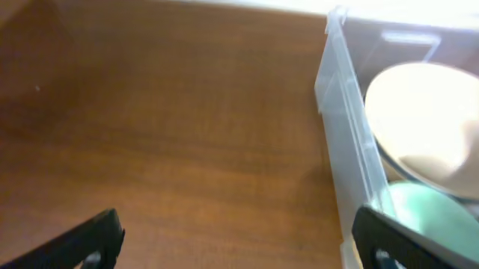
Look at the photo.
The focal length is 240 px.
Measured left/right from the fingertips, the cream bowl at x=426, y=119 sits 0.284 metres to the right.
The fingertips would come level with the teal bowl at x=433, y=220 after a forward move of 0.123 metres.
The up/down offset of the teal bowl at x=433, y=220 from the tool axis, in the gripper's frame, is 0.125 metres down.
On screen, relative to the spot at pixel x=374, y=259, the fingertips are higher.
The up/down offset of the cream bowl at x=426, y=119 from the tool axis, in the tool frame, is 0.067 metres down.
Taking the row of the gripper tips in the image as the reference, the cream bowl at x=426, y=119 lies above it.
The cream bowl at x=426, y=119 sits 0.367 metres from the camera.
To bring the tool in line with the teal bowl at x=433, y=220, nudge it right.
